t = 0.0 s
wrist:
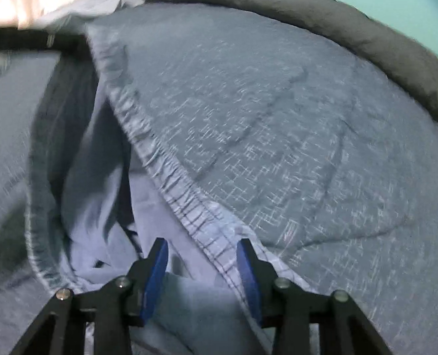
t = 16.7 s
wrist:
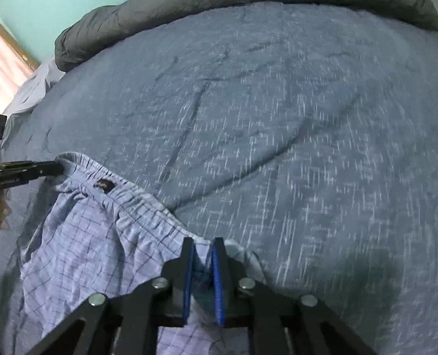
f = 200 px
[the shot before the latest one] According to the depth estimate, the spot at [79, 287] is 12 cm from the camera.
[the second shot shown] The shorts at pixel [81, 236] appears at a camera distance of 18 cm.
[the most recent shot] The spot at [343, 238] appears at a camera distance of 12 cm.
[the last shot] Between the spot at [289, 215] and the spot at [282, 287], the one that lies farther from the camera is the spot at [289, 215].
